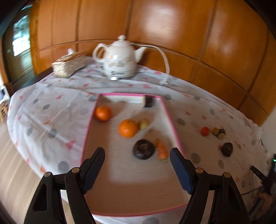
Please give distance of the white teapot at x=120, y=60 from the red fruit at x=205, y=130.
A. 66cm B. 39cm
B

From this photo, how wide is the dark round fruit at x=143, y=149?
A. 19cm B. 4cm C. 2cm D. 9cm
B

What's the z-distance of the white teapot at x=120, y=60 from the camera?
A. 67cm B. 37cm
B

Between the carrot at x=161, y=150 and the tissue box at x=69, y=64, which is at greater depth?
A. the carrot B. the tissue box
B

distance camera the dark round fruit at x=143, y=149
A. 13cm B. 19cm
B

